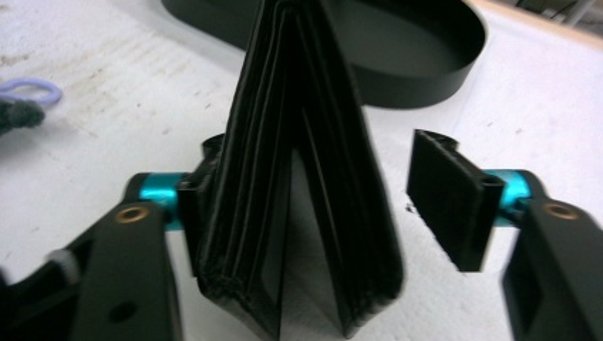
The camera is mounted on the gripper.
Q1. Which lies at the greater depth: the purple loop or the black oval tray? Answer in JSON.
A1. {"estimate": "black oval tray"}

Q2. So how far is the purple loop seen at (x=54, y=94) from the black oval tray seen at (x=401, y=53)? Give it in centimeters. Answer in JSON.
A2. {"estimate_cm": 25.5}

